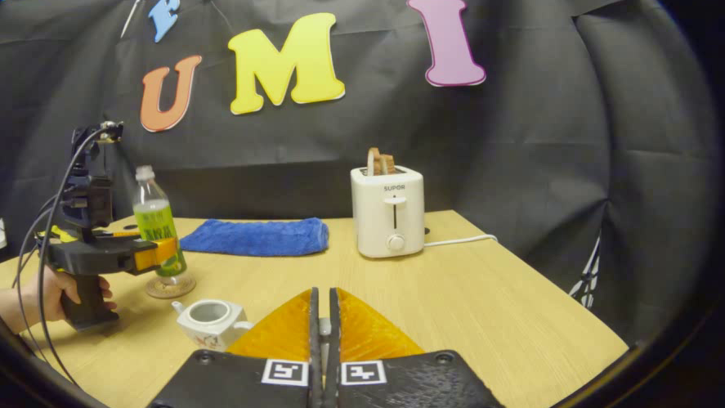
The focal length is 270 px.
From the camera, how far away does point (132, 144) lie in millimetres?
720

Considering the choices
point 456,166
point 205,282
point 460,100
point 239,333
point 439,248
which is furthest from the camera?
point 456,166

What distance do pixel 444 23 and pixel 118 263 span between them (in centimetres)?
82.9

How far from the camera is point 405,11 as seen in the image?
51.9 centimetres

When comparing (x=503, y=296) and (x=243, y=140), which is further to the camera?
(x=243, y=140)

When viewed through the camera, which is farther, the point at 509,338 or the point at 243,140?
the point at 243,140

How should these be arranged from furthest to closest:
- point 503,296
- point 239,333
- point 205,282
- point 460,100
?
1. point 460,100
2. point 205,282
3. point 503,296
4. point 239,333

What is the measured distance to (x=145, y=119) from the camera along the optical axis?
2.300ft

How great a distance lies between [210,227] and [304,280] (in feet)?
1.212

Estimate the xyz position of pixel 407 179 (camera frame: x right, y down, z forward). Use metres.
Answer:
(0.077, -0.046, 0.438)

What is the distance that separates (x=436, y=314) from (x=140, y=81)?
1304 mm

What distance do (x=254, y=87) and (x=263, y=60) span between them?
10.1 centimetres

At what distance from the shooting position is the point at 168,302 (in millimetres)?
285

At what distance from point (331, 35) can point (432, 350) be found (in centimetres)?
80.1

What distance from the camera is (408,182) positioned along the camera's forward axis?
437 mm

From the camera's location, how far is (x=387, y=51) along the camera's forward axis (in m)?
0.566

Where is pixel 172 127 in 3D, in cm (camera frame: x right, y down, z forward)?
(-66.1, -28.7, 69.5)

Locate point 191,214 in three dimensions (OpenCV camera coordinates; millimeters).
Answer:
(-579, 57, 756)

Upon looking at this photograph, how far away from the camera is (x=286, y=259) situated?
1.573 feet

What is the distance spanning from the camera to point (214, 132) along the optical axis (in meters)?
0.682

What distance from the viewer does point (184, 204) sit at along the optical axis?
75.0cm

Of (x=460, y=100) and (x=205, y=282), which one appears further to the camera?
(x=460, y=100)

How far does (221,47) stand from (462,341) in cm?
102.8
